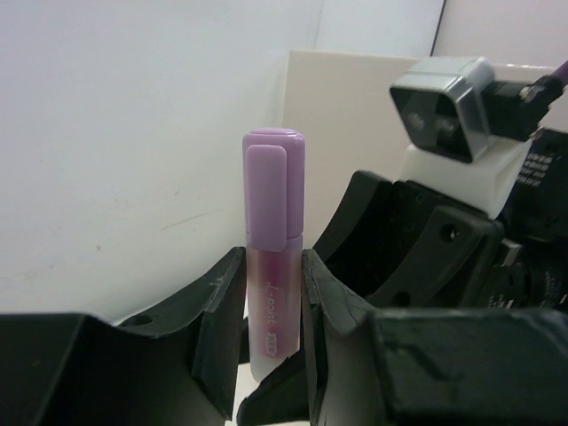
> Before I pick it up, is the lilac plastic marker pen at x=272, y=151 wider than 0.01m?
yes
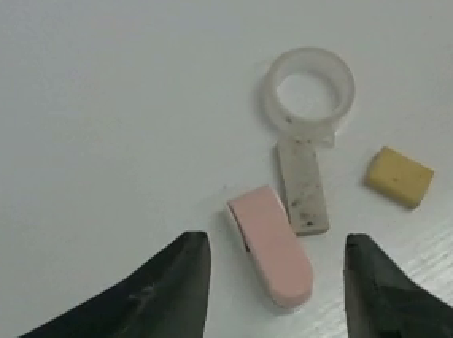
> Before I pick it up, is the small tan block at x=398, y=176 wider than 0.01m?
yes
